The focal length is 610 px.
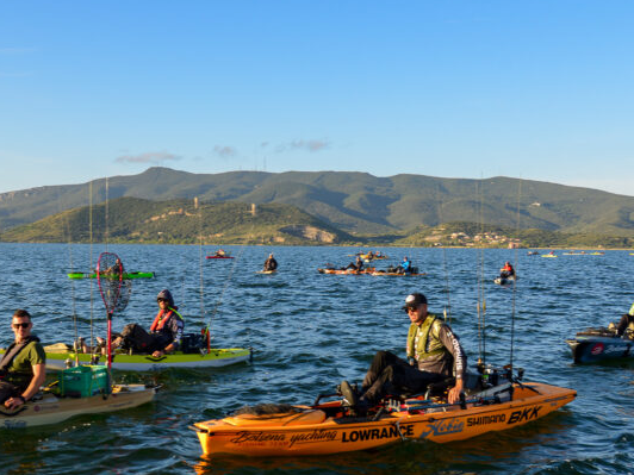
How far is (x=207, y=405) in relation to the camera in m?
15.8

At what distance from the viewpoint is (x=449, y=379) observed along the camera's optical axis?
1386cm

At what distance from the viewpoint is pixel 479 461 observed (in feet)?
41.2

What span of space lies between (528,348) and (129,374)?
54.3ft

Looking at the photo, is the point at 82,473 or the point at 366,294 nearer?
the point at 82,473

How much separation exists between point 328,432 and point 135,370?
9.39 metres

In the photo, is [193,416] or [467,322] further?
[467,322]

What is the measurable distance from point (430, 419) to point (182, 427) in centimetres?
573

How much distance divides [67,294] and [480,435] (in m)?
38.7

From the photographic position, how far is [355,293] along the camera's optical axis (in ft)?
168

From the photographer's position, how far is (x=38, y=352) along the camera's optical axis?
42.9 ft

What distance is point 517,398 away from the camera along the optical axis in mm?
15107

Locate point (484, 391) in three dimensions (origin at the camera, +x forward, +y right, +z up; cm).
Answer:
(1470, 396, -373)

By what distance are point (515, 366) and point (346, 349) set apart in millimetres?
6281

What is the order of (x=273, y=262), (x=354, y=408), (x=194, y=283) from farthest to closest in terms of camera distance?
1. (x=273, y=262)
2. (x=194, y=283)
3. (x=354, y=408)

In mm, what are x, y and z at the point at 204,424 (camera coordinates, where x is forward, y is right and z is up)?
(11970, -2314, -3847)

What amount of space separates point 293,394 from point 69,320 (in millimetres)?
18583

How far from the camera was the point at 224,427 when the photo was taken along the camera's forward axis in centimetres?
1171

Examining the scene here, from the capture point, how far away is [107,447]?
12.3 m

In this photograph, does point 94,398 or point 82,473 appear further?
point 94,398

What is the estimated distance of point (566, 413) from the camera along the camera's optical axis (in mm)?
16350

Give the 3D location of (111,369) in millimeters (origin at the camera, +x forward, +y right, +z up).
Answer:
(17402, -6164, -3985)

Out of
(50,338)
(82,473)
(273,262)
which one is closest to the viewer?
(82,473)
